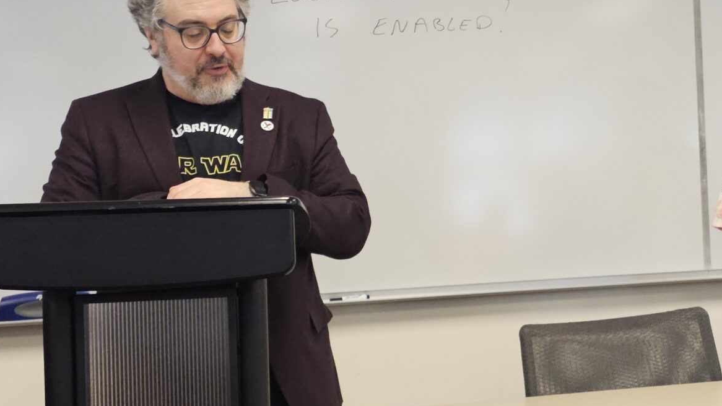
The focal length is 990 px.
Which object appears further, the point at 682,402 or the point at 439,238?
the point at 439,238

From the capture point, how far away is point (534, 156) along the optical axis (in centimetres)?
291

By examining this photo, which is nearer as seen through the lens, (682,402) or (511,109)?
(682,402)

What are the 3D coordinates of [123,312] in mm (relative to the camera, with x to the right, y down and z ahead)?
(-261, 124, 1174)

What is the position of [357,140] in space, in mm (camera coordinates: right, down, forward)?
(-4, -179, 2890)

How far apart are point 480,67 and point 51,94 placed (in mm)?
1173

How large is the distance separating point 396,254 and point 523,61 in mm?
686

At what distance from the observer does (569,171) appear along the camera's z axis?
2.91m

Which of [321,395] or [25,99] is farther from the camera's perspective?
[25,99]

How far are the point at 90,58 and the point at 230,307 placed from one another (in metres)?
1.84

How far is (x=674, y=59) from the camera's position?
116 inches

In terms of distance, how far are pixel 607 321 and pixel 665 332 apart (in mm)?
135

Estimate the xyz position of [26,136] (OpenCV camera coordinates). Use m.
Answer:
(-0.87, -0.17, 2.84)

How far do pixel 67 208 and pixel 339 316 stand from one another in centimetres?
183

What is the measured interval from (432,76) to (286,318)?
4.54 ft

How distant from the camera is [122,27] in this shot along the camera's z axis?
113 inches

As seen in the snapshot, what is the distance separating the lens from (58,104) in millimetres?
2844

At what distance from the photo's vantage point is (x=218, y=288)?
1.19m

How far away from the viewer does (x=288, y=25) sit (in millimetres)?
2886

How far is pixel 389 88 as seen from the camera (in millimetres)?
2900

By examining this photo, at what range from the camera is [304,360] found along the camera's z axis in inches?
67.4
